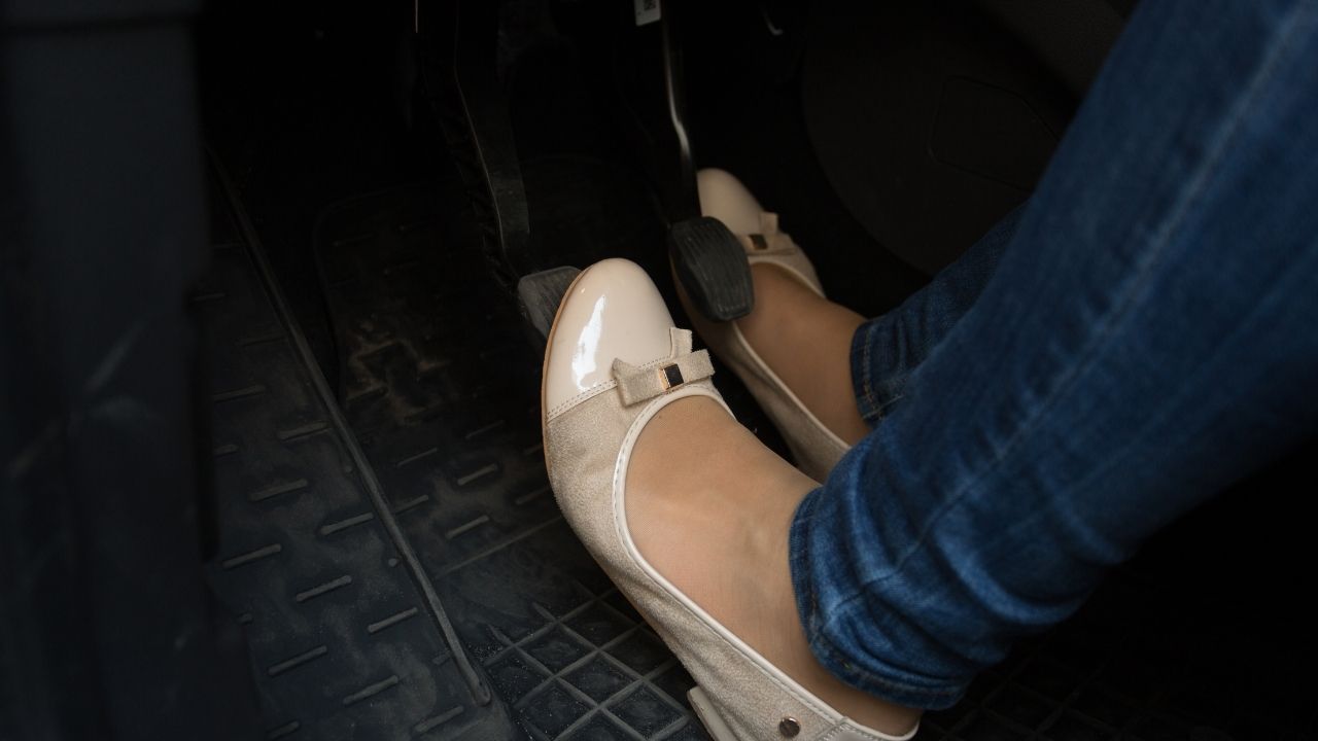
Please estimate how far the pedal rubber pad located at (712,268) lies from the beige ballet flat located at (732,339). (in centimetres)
I get 3.8 centimetres.
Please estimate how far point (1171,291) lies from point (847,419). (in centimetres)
I get 22.7 centimetres.
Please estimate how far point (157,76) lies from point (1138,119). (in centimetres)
I get 21.7 centimetres.
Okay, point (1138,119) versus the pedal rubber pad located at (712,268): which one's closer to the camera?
Pretty sure it's point (1138,119).
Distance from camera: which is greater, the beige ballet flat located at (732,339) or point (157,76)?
I think the beige ballet flat located at (732,339).
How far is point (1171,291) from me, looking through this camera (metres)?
Depth: 0.254 metres.
